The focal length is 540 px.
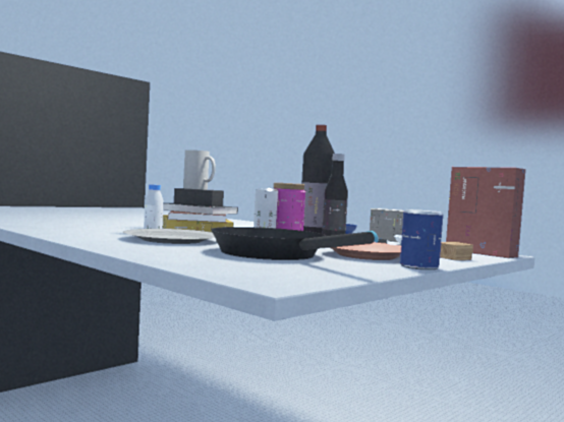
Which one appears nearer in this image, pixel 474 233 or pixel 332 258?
pixel 332 258

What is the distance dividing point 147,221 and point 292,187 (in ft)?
1.247

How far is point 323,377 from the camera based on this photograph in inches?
101.46

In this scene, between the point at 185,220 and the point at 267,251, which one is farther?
the point at 185,220

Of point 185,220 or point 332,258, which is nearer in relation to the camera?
point 332,258

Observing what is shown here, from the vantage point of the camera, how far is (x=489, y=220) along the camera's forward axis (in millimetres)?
1346

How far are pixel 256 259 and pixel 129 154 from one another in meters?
1.661

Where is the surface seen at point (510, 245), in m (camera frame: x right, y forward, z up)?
(0.544, 1.313, -0.083)

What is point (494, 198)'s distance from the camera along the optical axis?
133.7 centimetres

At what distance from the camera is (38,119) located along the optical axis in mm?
2188

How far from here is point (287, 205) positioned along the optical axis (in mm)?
1298

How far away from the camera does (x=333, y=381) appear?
253.2 cm

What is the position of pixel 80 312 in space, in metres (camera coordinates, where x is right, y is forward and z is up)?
(-0.893, 2.385, -0.452)

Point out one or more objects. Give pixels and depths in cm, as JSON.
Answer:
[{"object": "box", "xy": [487, 209], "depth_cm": 134.9}, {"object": "block", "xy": [456, 251], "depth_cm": 120.1}, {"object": "book", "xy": [195, 217], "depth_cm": 143.6}]

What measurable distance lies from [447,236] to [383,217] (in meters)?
0.214

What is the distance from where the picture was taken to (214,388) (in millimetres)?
2345

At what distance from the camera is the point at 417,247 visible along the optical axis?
1.025 m

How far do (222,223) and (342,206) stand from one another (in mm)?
333
